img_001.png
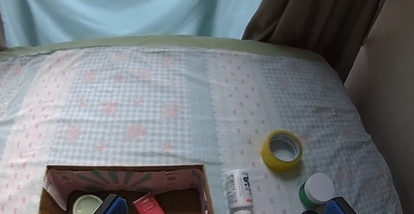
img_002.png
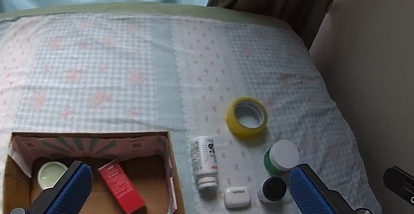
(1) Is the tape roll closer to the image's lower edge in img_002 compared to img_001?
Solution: no
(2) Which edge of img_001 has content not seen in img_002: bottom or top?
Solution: top
